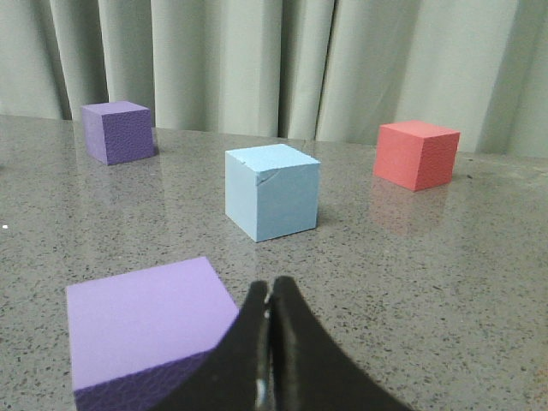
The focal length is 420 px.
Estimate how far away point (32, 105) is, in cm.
68.8
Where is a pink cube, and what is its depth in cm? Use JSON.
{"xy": [415, 150], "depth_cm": 44.2}
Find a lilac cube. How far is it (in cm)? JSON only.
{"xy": [118, 126], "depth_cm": 48.6}
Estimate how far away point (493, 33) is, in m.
0.550
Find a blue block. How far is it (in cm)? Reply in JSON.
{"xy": [271, 180], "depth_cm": 32.7}
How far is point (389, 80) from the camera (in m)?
0.618
